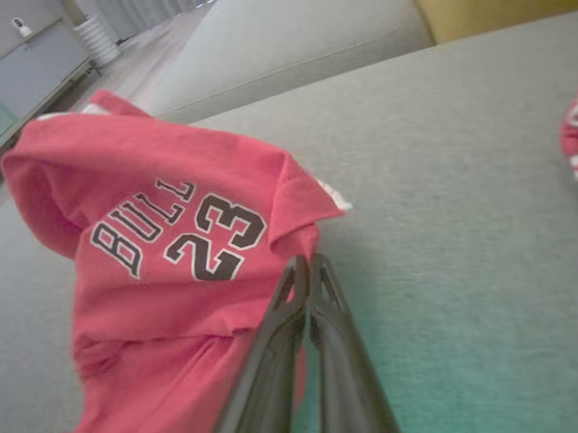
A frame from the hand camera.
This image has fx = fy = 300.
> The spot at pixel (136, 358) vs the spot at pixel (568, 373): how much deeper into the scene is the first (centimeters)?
3.3
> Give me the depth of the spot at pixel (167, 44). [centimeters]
259.6
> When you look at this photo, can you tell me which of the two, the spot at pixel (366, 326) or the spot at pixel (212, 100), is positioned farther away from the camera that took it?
spot at pixel (212, 100)
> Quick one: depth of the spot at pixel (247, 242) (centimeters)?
12.3
